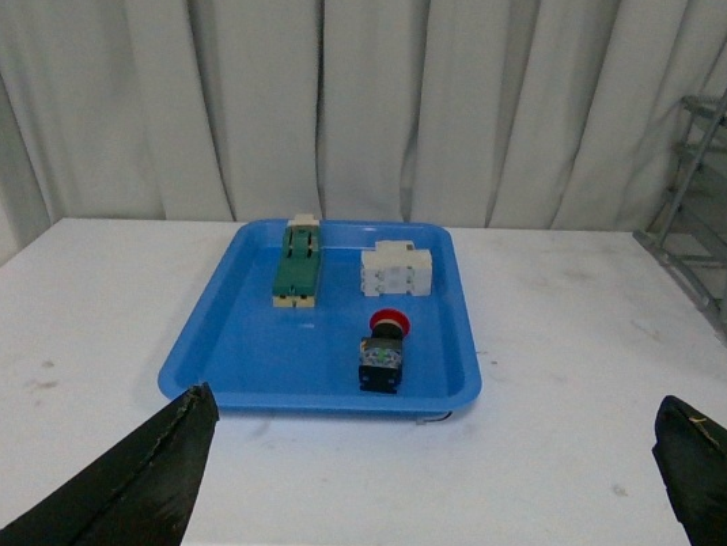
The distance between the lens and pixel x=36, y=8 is 59.6 centimetres.
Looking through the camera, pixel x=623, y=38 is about 58.0 centimetres away.
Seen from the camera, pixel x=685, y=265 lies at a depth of 62.5 centimetres.
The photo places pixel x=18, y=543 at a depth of 6.3 centimetres.
